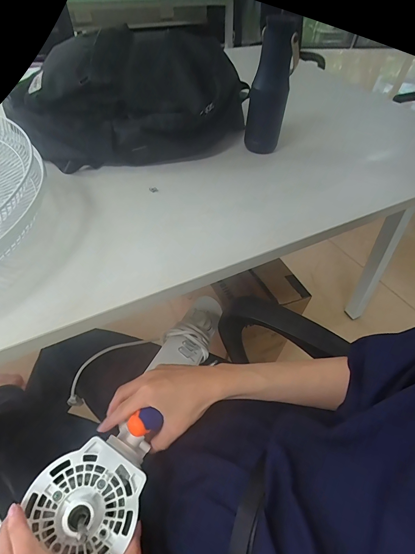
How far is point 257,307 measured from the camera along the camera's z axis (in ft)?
1.826

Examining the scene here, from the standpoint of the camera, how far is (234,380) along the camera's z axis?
0.389m

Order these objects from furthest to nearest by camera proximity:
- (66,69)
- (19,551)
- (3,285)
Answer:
(66,69), (3,285), (19,551)

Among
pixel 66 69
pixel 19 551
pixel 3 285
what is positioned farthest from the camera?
pixel 66 69

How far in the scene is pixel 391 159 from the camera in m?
0.743

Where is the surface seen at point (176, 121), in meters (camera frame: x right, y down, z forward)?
(-0.056, -0.279, 0.536)

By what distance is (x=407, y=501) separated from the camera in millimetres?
234

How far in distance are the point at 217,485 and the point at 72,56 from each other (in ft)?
2.329

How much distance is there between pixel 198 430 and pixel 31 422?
34.4 centimetres

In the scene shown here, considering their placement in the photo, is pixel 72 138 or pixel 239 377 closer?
pixel 239 377

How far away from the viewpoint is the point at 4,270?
402mm

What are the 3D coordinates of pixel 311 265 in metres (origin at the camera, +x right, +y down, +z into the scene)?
(0.485, -0.052, 1.401)

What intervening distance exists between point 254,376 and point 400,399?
6.38 inches

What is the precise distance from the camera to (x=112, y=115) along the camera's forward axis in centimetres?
53.6

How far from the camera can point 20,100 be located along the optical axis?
54.7 cm

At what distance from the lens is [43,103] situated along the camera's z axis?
543 millimetres

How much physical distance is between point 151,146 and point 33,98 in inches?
9.18

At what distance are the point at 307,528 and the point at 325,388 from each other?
17.1 cm

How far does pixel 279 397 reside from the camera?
409mm

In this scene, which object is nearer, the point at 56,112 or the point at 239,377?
the point at 239,377

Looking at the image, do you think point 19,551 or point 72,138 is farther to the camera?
point 72,138

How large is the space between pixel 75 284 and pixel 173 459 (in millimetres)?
262

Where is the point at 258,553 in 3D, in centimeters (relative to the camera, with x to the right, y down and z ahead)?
(5.2, 28.2, 30.6)
